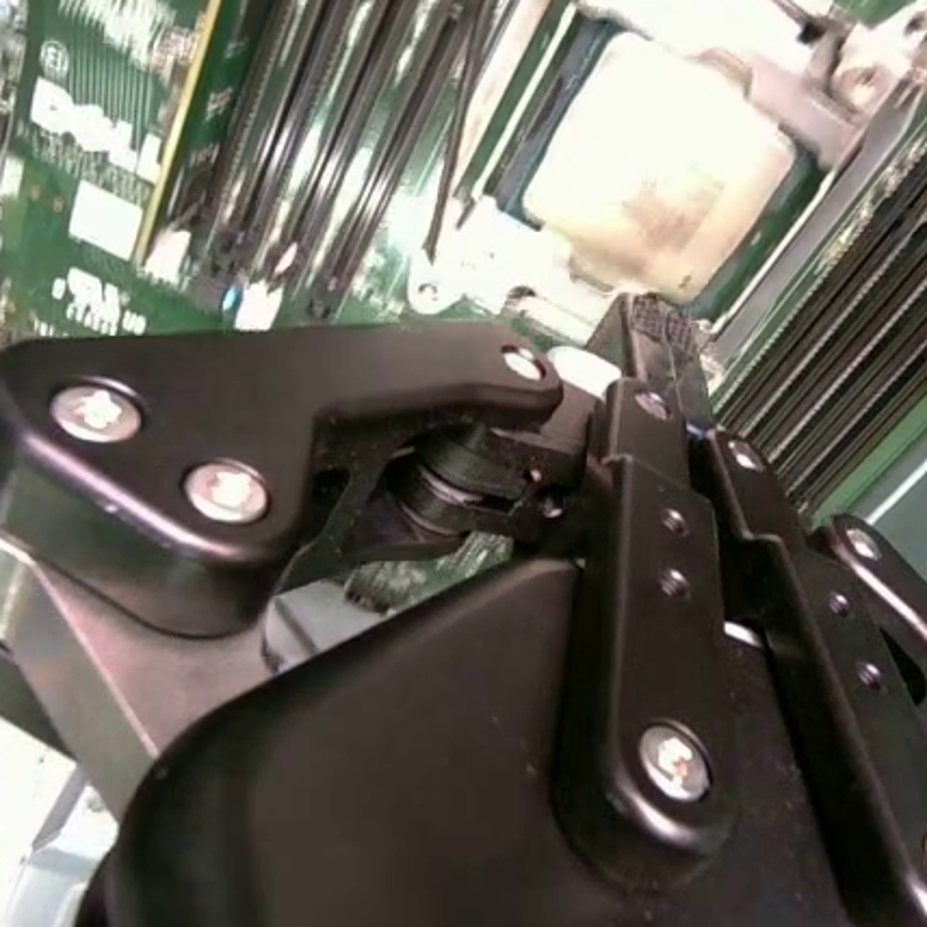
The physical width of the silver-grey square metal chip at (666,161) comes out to 4.2 centimetres.
